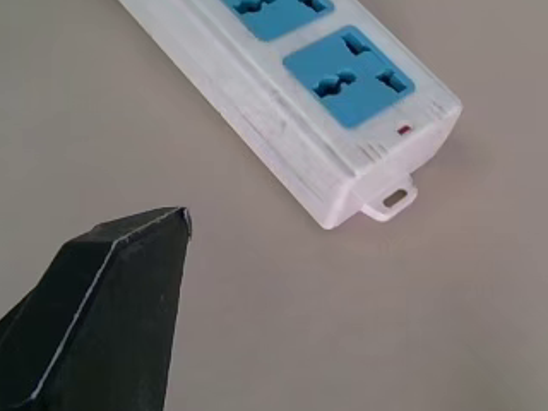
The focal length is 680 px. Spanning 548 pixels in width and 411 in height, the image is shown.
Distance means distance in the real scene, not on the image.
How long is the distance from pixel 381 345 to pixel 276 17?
0.366ft

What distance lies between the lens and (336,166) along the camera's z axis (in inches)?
7.87

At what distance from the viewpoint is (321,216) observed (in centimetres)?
21.8

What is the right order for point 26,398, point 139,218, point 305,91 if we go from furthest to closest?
point 305,91, point 139,218, point 26,398

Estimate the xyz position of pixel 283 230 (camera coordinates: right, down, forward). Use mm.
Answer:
(4, 8, 233)

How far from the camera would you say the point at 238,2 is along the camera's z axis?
225 millimetres

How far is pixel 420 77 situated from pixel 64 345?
17.8cm

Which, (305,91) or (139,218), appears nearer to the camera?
(139,218)

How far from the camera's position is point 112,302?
0.075m

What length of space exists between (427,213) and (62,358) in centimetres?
19.3

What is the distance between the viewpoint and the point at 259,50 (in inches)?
8.45

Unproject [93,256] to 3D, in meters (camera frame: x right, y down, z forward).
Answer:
(-0.019, 0.005, 0.076)

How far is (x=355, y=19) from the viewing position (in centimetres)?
22.8

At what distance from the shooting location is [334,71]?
0.215 m

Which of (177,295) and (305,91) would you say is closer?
(177,295)

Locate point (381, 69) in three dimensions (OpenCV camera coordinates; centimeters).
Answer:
(3.5, -4.5, 21.9)

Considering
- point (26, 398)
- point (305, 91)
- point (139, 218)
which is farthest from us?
point (305, 91)

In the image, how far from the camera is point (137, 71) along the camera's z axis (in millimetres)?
259

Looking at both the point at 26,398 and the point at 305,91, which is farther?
the point at 305,91

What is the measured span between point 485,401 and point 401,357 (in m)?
0.029

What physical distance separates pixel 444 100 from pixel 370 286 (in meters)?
0.066

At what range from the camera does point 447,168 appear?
9.90 inches

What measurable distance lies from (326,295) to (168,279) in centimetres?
12.9
